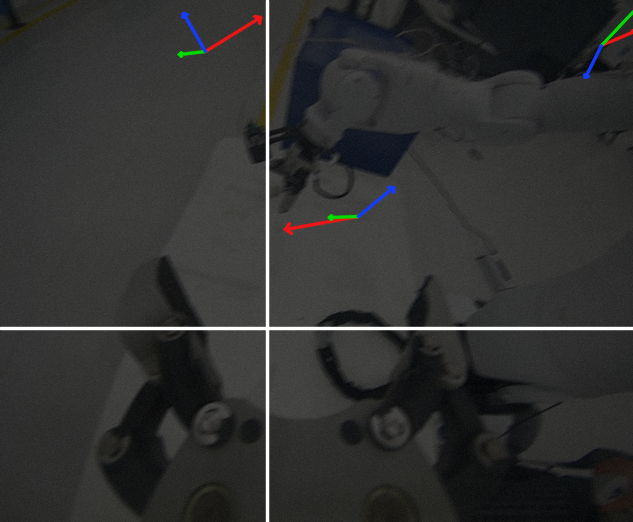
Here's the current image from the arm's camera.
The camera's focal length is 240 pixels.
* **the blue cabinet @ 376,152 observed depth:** 782 mm.
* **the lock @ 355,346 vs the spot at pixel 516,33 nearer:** The lock @ 355,346.
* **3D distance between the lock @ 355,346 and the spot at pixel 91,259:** 1208 mm.
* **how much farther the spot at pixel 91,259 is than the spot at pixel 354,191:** 297 mm.
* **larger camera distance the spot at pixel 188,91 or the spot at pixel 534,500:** The spot at pixel 188,91.
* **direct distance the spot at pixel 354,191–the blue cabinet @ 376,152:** 181 mm.
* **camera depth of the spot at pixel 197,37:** 2121 mm.
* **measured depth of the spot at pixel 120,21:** 2043 mm.
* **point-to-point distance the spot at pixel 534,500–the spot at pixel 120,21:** 4091 mm.
